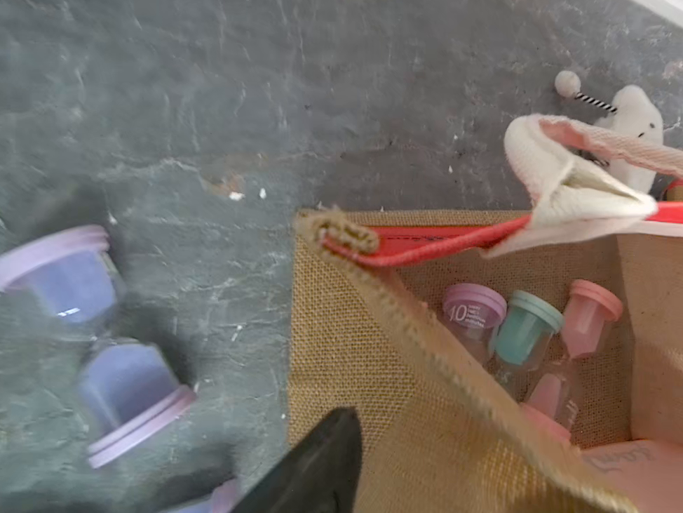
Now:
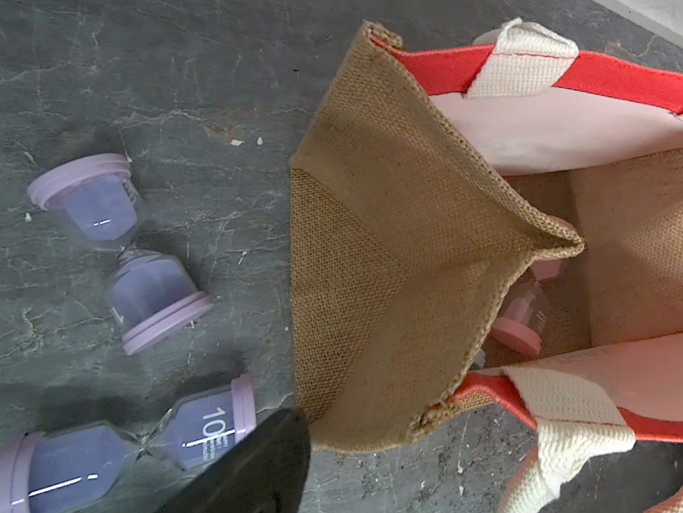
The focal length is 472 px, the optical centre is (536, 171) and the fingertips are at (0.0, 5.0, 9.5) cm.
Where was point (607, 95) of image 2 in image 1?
out of view
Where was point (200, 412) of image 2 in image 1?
out of view
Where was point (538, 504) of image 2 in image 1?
out of view
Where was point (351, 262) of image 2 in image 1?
[353, 358]
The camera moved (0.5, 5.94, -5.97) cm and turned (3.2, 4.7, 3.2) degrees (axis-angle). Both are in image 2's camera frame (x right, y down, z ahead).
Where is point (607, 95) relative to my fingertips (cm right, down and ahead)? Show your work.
In image 1: out of view, so can't triangulate
Estimated depth ≈ 22.9 cm
Right of the camera ≈ 3.5 cm
Down from the camera ≈ -3.4 cm
Offset = (right, down, depth) − fingertips = (3.5, -3.4, 22.9) − (0.0, 5.0, 9.5) = (3.5, -8.4, 13.4) cm
Between the fingers? no
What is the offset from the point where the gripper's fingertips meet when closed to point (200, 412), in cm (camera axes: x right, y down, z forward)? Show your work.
In image 1: out of view, so can't triangulate
Estimated depth ≈ 25.5 cm
Right of the camera ≈ -18.2 cm
Down from the camera ≈ 12.3 cm
Offset = (right, down, depth) − fingertips = (-18.2, 12.3, 25.5) − (0.0, 5.0, 9.5) = (-18.2, 7.3, 16.0) cm
Between the fingers? no
